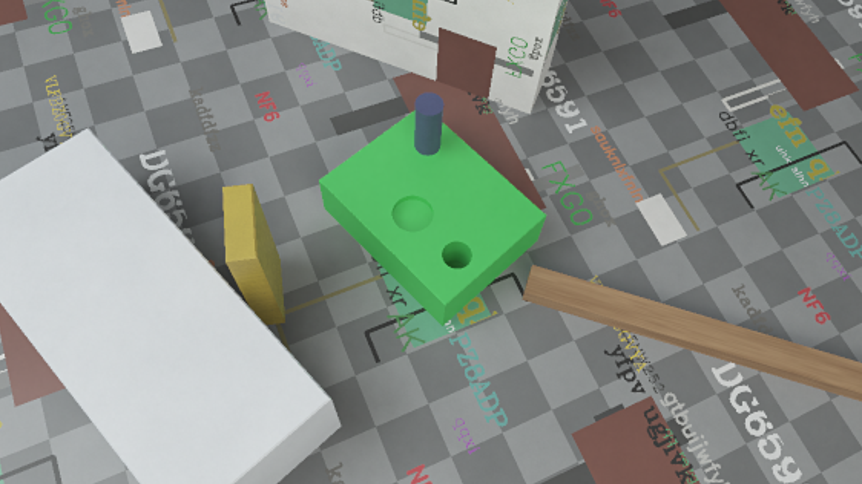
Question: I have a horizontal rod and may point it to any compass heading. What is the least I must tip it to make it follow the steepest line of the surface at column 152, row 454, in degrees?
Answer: 0°

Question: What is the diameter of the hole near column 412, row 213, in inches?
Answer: 0.8 inches

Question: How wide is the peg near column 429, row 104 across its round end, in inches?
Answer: 0.6 inches

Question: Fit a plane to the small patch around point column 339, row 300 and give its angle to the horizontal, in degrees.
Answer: 0°

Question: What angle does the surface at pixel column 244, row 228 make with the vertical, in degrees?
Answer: 90°

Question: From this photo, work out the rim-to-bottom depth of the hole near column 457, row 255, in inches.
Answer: 1.0 inches

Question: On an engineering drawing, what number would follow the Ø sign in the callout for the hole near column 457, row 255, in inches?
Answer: 0.6 inches

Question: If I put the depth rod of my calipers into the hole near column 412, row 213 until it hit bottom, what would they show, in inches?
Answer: 0.2 inches

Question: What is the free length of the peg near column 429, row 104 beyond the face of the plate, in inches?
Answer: 1.5 inches

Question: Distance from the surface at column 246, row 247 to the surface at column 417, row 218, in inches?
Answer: 4.0 inches

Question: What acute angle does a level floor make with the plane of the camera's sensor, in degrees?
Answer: 26°

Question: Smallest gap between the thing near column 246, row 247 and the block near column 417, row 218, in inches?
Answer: 1.5 inches

